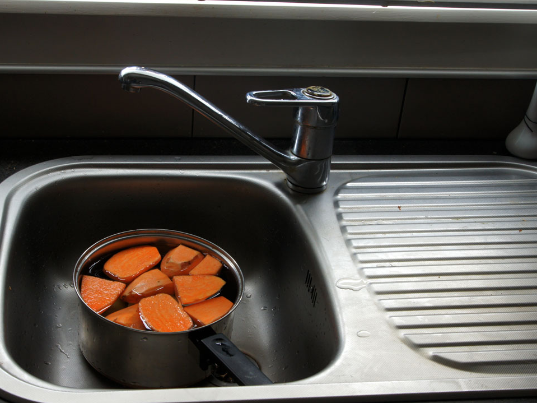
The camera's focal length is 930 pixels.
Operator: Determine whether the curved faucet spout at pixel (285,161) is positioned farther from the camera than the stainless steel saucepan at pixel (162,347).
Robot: Yes.
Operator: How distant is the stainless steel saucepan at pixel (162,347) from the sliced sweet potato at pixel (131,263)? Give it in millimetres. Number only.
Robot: 158
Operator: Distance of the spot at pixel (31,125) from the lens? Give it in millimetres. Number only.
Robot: 1191
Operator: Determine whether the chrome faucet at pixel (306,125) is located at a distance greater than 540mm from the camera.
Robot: Yes.
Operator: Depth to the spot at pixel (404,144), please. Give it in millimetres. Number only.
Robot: 1259
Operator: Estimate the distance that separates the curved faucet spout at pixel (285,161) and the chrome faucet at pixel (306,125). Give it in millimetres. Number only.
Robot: 50
